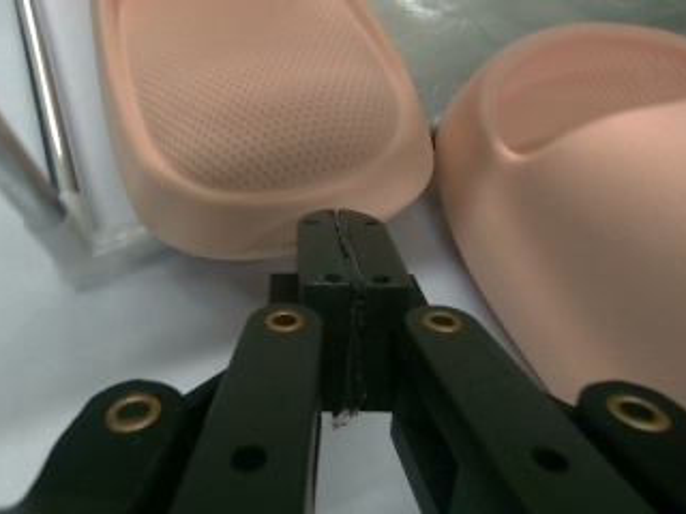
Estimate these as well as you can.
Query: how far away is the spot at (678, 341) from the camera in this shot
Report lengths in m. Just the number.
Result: 0.090
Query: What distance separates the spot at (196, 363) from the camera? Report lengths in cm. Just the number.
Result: 12.4
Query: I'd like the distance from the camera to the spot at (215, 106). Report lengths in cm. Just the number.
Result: 13.0
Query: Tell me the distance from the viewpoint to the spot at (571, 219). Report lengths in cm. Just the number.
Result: 10.4
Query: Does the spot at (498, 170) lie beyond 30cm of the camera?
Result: No
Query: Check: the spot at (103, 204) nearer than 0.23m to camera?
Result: Yes
